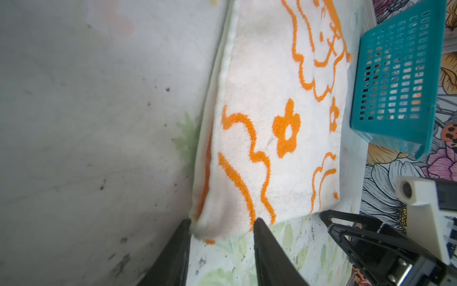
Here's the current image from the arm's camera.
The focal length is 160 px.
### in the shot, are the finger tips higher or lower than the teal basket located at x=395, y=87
lower

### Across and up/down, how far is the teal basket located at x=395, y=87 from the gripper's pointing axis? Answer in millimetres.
305 mm to the right, then 35 mm up

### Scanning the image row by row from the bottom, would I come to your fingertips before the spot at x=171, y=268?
no

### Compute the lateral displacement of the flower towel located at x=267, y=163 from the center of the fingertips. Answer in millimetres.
38 mm to the right

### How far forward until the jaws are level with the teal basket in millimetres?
220 mm

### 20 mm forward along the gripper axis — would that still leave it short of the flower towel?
yes

